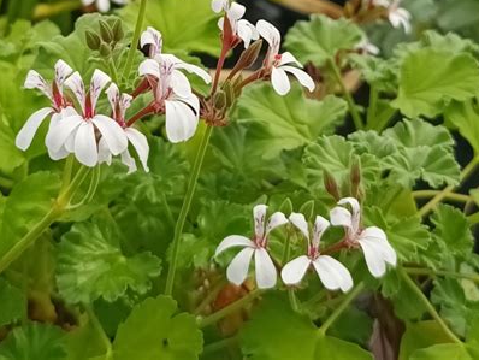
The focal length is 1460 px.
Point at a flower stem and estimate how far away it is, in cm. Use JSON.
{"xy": [187, 208], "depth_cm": 33.9}
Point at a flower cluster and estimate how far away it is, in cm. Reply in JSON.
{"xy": [312, 253], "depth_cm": 31.9}
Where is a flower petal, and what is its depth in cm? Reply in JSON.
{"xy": [86, 145], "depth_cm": 28.8}
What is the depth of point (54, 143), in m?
0.289
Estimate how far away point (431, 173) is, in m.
0.362
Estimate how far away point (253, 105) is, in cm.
38.9
